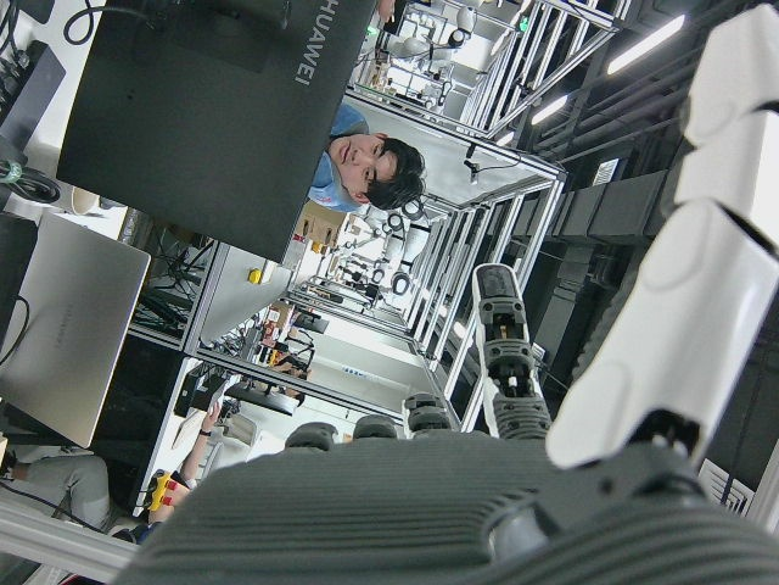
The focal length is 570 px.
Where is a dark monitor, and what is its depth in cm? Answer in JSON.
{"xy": [203, 112], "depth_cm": 69.0}
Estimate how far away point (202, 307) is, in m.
2.15
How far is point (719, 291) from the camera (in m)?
0.08
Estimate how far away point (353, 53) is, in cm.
68.2
